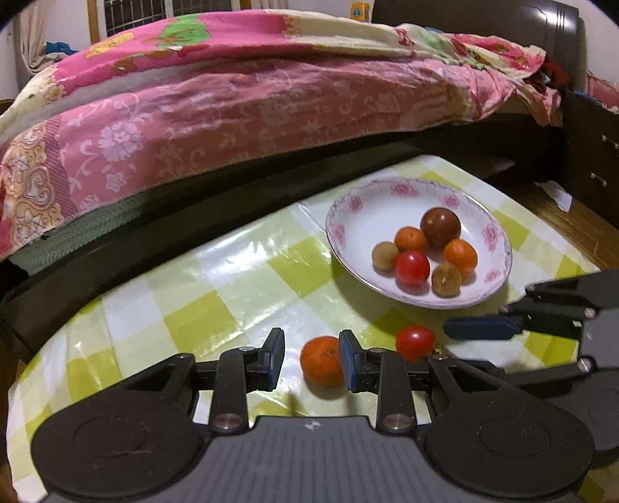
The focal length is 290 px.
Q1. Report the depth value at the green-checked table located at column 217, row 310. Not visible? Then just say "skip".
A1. 23.6 cm

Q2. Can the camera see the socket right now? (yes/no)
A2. No

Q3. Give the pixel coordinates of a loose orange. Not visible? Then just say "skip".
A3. column 321, row 362

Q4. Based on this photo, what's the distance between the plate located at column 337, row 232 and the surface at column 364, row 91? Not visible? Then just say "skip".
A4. 20.0 cm

